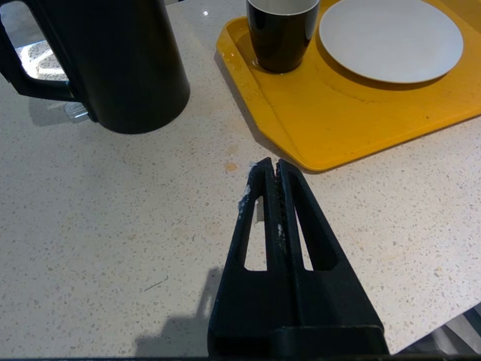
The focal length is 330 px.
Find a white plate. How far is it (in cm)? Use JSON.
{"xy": [392, 39], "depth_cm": 47.4}
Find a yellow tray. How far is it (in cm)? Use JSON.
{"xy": [334, 116], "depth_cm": 41.9}
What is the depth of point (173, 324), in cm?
30.1
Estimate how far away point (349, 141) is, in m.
0.398
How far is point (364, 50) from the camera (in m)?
0.463
